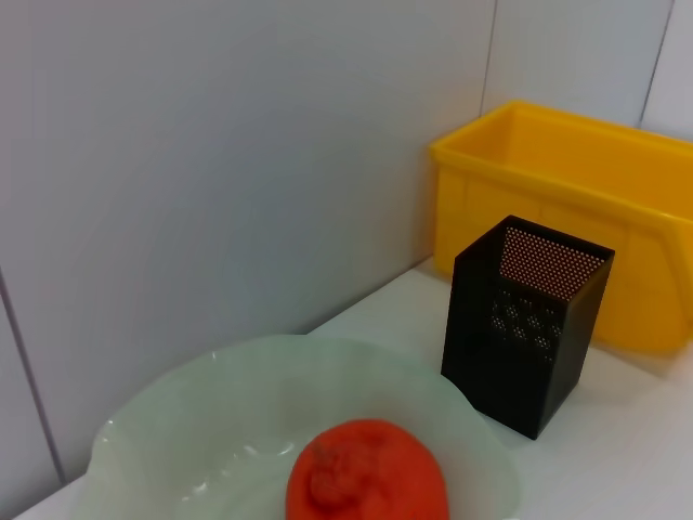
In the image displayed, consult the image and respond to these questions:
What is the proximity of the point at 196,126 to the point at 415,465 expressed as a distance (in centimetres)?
21.6

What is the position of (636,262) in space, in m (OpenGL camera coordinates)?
(0.202, 0.000, -0.452)

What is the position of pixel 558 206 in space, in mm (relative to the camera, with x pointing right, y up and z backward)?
(155, 40, -469)

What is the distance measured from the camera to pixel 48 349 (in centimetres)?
34.8

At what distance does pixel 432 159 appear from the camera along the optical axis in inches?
21.50

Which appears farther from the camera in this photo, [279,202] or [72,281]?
[279,202]

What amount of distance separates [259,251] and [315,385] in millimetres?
95

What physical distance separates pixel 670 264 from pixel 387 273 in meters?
0.218

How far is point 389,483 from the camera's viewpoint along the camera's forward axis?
0.333 m

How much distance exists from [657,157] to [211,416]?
40.2 centimetres

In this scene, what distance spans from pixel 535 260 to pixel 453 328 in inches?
2.96

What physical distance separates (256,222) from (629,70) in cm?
58.1

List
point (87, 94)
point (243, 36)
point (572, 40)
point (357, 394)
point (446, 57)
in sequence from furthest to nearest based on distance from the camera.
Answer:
point (572, 40) → point (446, 57) → point (357, 394) → point (243, 36) → point (87, 94)

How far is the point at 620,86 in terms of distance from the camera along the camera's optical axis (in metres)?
0.790

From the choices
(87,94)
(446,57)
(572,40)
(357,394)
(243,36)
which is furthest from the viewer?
(572,40)

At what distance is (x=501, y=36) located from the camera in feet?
1.807

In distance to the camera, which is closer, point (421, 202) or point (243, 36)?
point (243, 36)

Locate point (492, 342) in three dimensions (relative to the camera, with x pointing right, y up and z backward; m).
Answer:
(0.094, -0.050, -0.409)

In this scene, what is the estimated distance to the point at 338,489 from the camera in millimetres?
328

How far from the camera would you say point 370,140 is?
1.563 feet

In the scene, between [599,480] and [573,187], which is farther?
[573,187]

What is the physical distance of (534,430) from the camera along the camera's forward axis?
0.419 meters

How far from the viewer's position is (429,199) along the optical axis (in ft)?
1.863
